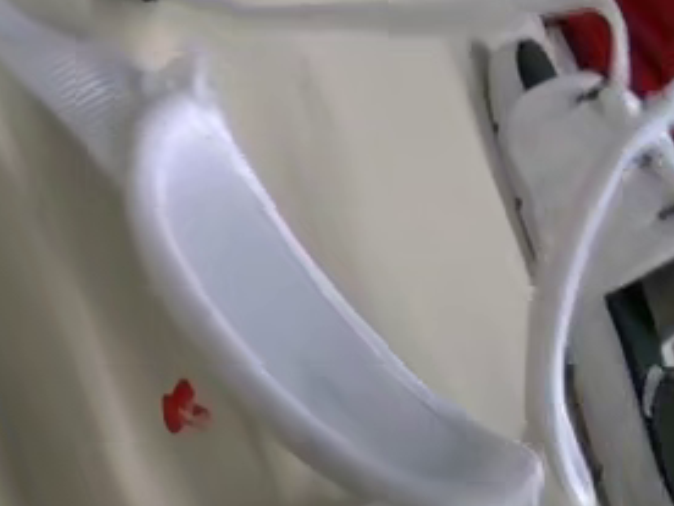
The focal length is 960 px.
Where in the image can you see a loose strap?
[257,289]

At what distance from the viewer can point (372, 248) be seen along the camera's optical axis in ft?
0.910

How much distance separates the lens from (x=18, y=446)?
130mm

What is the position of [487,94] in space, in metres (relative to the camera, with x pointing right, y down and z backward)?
(0.071, -0.075, -0.479)

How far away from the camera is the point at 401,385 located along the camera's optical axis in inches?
4.67

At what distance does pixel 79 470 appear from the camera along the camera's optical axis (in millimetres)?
138

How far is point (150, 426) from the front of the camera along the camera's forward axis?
0.519ft

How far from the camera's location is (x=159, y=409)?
16.3 cm

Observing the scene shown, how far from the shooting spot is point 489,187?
415 millimetres

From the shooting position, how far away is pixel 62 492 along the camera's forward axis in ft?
0.437
